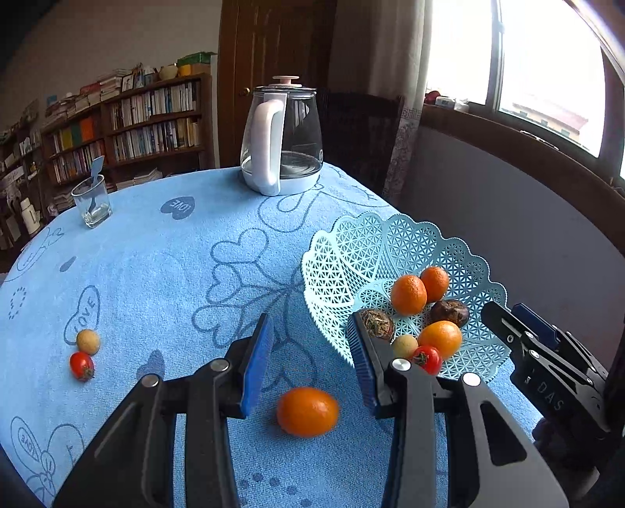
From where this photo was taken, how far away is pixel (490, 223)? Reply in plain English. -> Its depth is about 62.7 cm.
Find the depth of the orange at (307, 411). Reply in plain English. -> Approximately 12.0 cm.
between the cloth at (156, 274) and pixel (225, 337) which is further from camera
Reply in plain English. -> That would be the cloth at (156, 274).
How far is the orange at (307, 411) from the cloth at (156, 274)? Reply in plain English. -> Just about 22.4 cm.
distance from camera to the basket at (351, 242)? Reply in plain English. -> Roughly 26.2 cm.
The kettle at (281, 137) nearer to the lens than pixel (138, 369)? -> no
